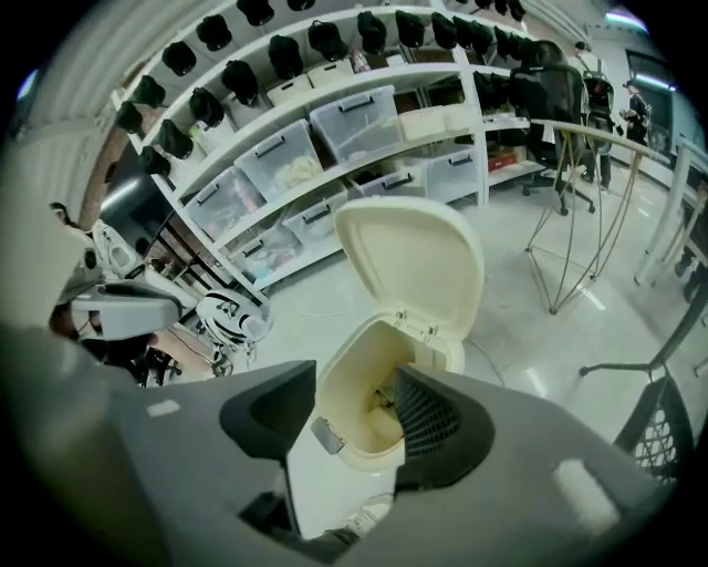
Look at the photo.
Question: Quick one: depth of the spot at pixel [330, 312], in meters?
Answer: 0.964 metres

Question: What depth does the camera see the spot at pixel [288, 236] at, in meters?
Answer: 1.081 metres

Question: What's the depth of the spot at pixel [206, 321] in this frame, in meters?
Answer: 0.817 metres

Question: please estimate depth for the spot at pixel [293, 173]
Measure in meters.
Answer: 0.770 metres

